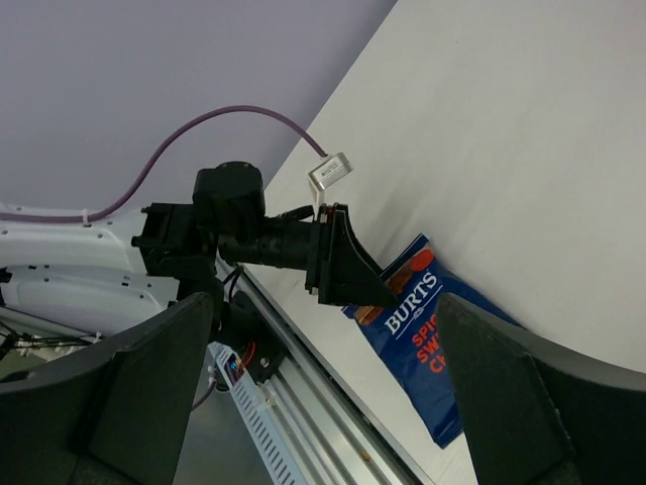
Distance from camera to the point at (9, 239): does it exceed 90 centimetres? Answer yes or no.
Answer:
no
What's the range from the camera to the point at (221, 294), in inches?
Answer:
22.3 inches
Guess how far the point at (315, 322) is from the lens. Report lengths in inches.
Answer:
21.9 inches
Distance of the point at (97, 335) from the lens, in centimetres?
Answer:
54.5 centimetres
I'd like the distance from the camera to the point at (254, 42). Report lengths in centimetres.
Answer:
77.3 centimetres
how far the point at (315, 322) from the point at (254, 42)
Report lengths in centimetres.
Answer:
56.6 centimetres
